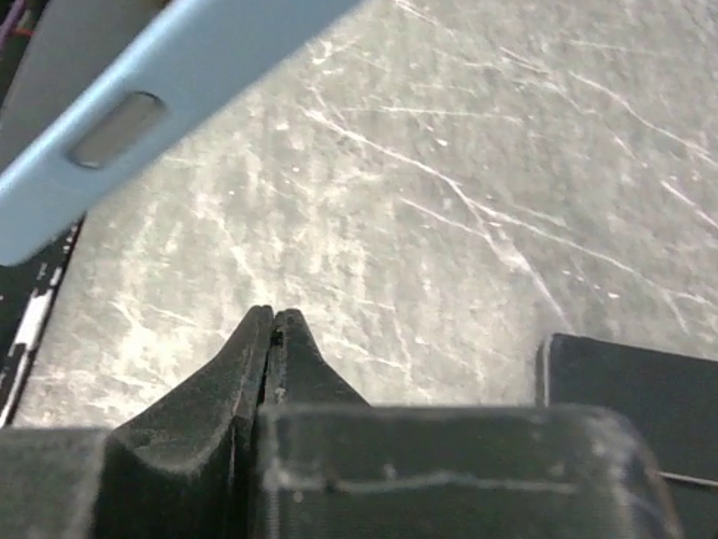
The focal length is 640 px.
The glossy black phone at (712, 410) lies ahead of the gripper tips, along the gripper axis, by 7.5 centimetres.
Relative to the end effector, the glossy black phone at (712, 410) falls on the right.
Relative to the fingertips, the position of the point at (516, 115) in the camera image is higher.
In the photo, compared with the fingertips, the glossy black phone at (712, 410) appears lower.
